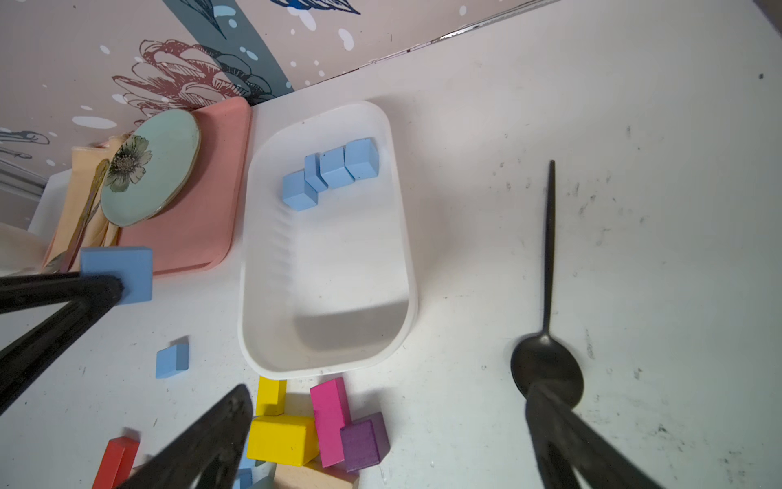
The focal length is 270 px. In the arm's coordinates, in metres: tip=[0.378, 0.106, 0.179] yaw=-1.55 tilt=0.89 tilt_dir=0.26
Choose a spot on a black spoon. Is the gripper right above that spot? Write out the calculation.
Black spoon: pixel (541, 360)
Spot straight below the gripper: (442, 377)
Offset right in the picture ≈ 0.079 m
Offset up in the picture ≈ 0.012 m
Picture right, in the arm's axes = (cos(yaw), sin(yaw)) = (cos(-1.55), sin(-1.55)) = (0.021, -1.000)
Picture up, in the arm's axes = (-sin(yaw), cos(yaw)) = (1.000, 0.021)
Move = offset right × picture right + offset up × picture up = 0.079 × (0.021, -1.000) + 0.012 × (1.000, 0.021) = (0.014, -0.079) m
New position = tip + move = (0.378, 0.106) + (0.014, -0.079) = (0.392, 0.027) m
Distance to move = √(0.014² + (-0.079)²) = 0.080 m
Lined up (within 0.02 m)? 0.080 ≥ 0.02, so no
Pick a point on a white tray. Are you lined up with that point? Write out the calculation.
White tray: pixel (330, 292)
Spot straight below the gripper: (442, 377)
Offset right in the picture ≈ -0.115 m
Offset up in the picture ≈ 0.075 m
Picture right, in the arm's axes = (cos(yaw), sin(yaw)) = (cos(-1.55), sin(-1.55)) = (0.021, -1.000)
Picture up, in the arm's axes = (-sin(yaw), cos(yaw)) = (1.000, 0.021)
Move = offset right × picture right + offset up × picture up = -0.115 × (0.021, -1.000) + 0.075 × (1.000, 0.021) = (0.073, 0.117) m
New position = tip + move = (0.378, 0.106) + (0.073, 0.117) = (0.451, 0.223) m
Distance to move = √(0.073² + 0.117²) = 0.138 m
Lined up (within 0.02 m)? 0.138 ≥ 0.02, so no
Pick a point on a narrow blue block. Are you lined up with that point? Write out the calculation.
Narrow blue block: pixel (362, 160)
Spot straight below the gripper: (442, 377)
Offset right in the picture ≈ -0.070 m
Offset up in the picture ≈ 0.201 m
Picture right, in the arm's axes = (cos(yaw), sin(yaw)) = (cos(-1.55), sin(-1.55)) = (0.021, -1.000)
Picture up, in the arm's axes = (-sin(yaw), cos(yaw)) = (1.000, 0.021)
Move = offset right × picture right + offset up × picture up = -0.070 × (0.021, -1.000) + 0.201 × (1.000, 0.021) = (0.200, 0.074) m
New position = tip + move = (0.378, 0.106) + (0.200, 0.074) = (0.578, 0.180) m
Distance to move = √(0.200² + 0.074²) = 0.213 m
Lined up (within 0.02 m)? 0.213 ≥ 0.02, so no
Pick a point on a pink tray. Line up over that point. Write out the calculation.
Pink tray: pixel (188, 235)
Spot straight below the gripper: (442, 377)
Offset right in the picture ≈ -0.346 m
Offset up in the picture ≈ 0.162 m
Picture right, in the arm's axes = (cos(yaw), sin(yaw)) = (cos(-1.55), sin(-1.55)) = (0.021, -1.000)
Picture up, in the arm's axes = (-sin(yaw), cos(yaw)) = (1.000, 0.021)
Move = offset right × picture right + offset up × picture up = -0.346 × (0.021, -1.000) + 0.162 × (1.000, 0.021) = (0.155, 0.349) m
New position = tip + move = (0.378, 0.106) + (0.155, 0.349) = (0.533, 0.455) m
Distance to move = √(0.155² + 0.349²) = 0.382 m
Lined up to begin with (within 0.02 m)? 0.382 ≥ 0.02, so no
